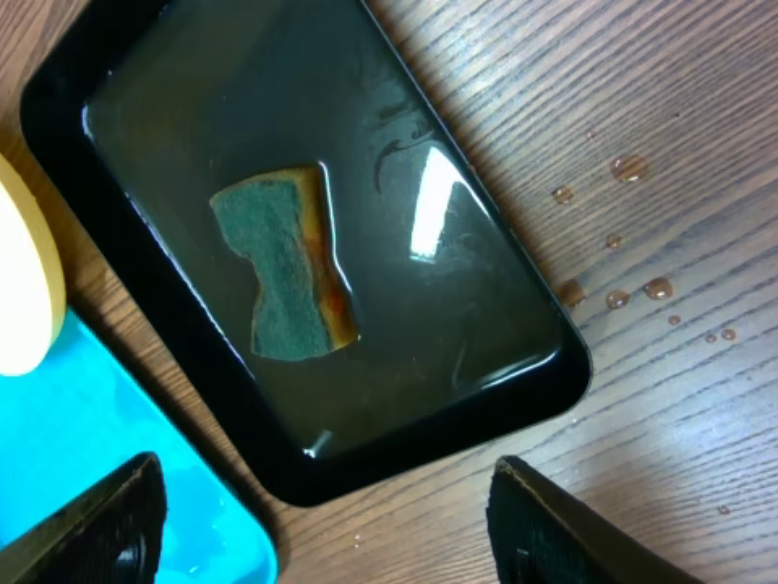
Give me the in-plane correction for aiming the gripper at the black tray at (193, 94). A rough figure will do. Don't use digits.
left: seven centimetres, up: five centimetres
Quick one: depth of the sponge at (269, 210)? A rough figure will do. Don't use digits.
twenty-five centimetres
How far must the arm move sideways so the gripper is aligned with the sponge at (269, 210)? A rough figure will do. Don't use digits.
left: three centimetres
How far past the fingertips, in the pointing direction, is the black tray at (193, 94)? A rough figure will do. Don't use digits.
twenty-two centimetres
